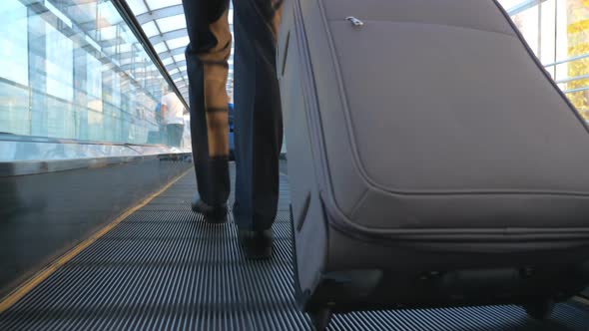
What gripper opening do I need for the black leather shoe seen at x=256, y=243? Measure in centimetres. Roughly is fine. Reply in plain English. It measures about 11 cm.
